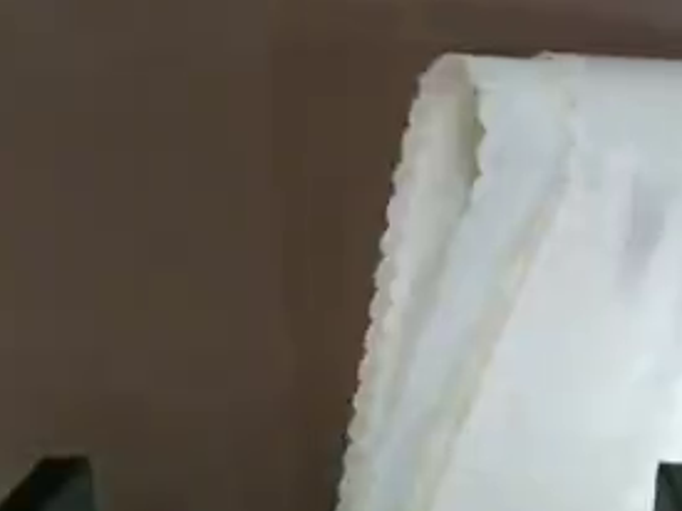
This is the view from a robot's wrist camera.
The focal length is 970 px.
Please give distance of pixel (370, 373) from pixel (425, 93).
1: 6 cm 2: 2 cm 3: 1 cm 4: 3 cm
1

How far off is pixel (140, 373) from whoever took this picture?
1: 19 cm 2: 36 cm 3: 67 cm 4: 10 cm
1

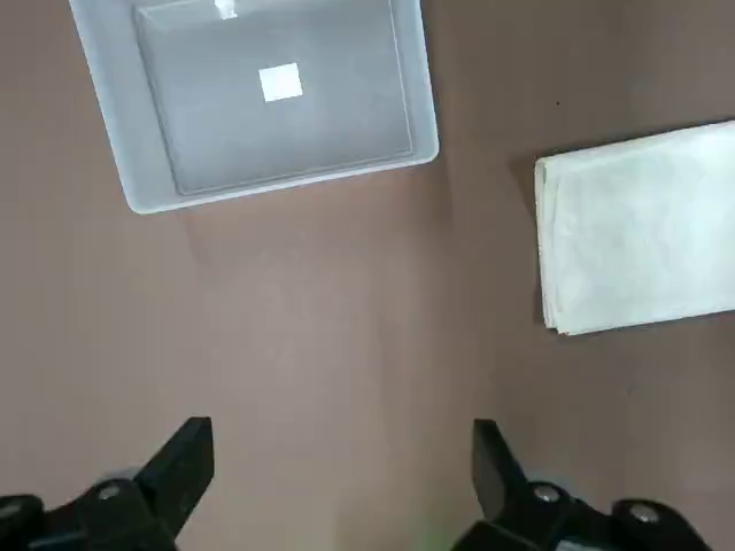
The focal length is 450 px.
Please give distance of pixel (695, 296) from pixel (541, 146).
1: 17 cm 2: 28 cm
2

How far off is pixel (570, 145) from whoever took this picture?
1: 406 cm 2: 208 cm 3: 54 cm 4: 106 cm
3

